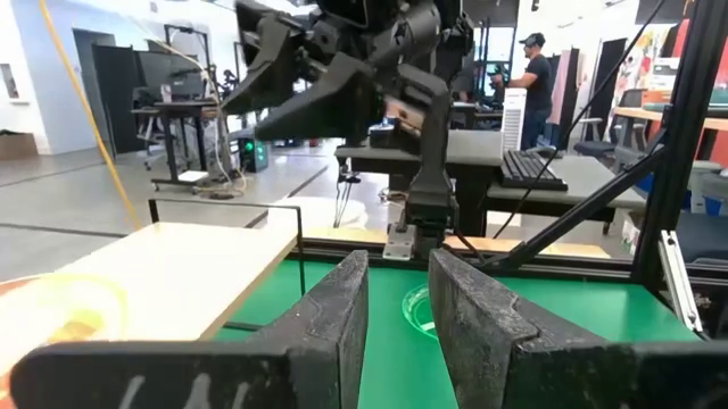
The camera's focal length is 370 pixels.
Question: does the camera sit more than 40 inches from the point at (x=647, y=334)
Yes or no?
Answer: No

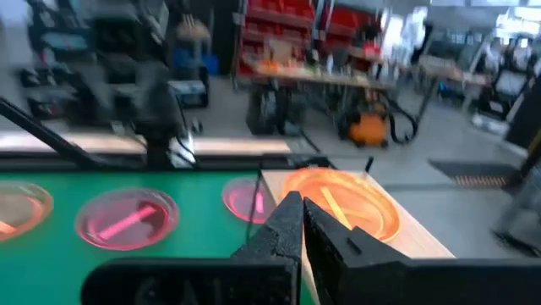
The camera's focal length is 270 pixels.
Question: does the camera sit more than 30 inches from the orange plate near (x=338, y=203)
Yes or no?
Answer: No

